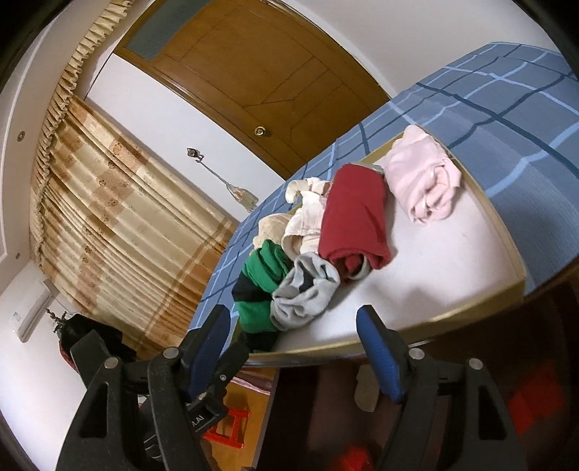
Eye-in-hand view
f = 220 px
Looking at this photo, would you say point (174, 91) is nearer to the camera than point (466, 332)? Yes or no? no
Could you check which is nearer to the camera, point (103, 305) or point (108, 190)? point (108, 190)
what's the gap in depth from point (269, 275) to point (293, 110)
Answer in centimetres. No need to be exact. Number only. 90
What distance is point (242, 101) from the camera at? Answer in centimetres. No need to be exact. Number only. 111
